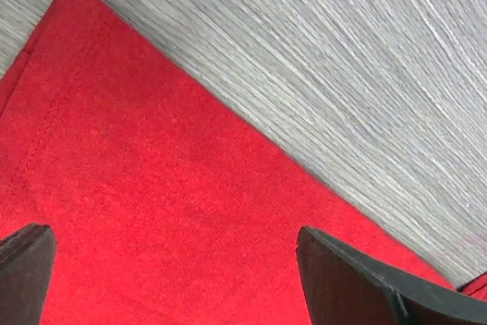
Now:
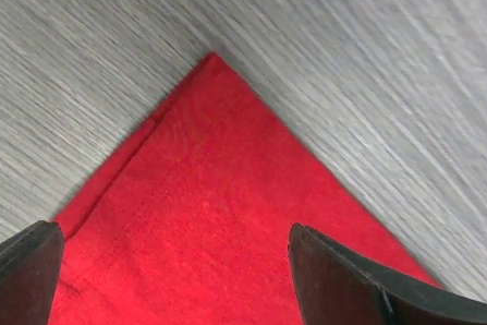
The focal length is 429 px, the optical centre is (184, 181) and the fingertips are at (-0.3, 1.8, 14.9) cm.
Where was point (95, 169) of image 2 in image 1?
out of view
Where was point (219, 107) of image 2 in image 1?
[86, 32]
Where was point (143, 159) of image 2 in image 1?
[23, 94]
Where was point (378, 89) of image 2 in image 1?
[228, 2]
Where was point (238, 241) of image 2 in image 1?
[133, 167]
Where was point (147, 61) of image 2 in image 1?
out of view
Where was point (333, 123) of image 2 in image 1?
[196, 39]
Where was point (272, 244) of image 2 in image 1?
[166, 165]
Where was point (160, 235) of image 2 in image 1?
[56, 171]
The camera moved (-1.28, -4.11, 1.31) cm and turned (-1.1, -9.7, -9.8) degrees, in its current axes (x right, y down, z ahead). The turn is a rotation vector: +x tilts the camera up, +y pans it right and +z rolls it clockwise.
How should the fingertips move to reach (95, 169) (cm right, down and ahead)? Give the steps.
In image 1: out of view, so can't triangulate
Depth ~ 18.5 cm
Right of the camera = (x - centre x) * depth / focal length = (95 - 184) * 18.5 / 429 = -3.8 cm
Down from the camera = (y - centre y) * depth / focal length = (169 - 181) * 18.5 / 429 = -0.5 cm
Offset = (right, down, depth) - fingertips = (-3.8, -0.5, 18.5) - (-0.3, 1.8, 14.9) = (-3.5, -2.3, 3.6) cm
Between the fingers? no
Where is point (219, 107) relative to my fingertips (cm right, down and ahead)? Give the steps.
In image 1: (86, 32)
Lens distortion: small
Corrected for the turn = (86, 32) rotated by (1.1, 9.7, 9.8) degrees = (186, 17)
Parallax in y = 17 - 107 = -90 px
Pixels from centre = 17 - 181 = -164 px
Depth = (focal length * move down - pixels from centre * move ahead) / parallax = (429 * (-4.11) - (-164) * 1.31) / (-90) = (-1763.19 - (-214.84)) / (-90) = -1548.35 / (-90) = 17.2 cm
Right of the camera = (x - centre x) * depth / focal length = (219 - 184) * 17.2 / 429 = 1.4 cm
Down from the camera = (y - centre y) * depth / focal length = (107 - 181) * 17.2 / 429 = -3.0 cm
Offset = (right, down, depth) - fingertips = (1.4, -3.0, 17.2) - (-0.3, 1.8, 14.9) = (1.7, -4.8, 2.3) cm
Between the fingers? no
